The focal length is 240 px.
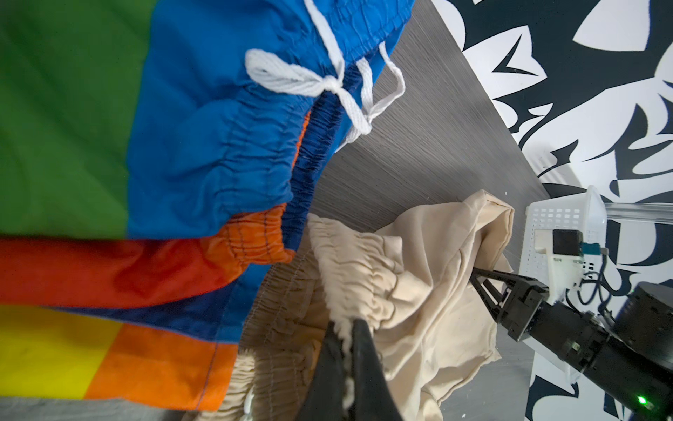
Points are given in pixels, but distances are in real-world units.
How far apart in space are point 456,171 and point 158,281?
1.207 ft

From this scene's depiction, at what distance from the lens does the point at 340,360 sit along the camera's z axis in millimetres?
72

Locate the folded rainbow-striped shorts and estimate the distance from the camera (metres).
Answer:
(182, 127), 0.085 metres

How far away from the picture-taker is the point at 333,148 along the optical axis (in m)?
0.147

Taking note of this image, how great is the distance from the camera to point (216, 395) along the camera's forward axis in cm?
10.2

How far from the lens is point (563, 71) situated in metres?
0.359

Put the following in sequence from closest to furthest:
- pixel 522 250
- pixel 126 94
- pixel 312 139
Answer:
pixel 126 94, pixel 312 139, pixel 522 250

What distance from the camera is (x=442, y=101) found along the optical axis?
0.326 m

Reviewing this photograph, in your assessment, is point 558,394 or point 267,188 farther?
point 558,394

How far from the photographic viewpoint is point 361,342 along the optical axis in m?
0.078

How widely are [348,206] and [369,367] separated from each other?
0.570ft

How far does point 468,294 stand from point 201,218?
1.225 ft

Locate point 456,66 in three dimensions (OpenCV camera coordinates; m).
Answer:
(0.163, -0.184, 0.341)

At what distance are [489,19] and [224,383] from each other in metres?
0.455

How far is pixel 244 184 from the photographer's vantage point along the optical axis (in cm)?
8.7

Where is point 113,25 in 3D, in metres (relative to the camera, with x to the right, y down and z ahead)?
(-0.072, -0.051, 0.073)

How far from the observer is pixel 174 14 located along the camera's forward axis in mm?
78

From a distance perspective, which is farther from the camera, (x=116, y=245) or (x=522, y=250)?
(x=522, y=250)
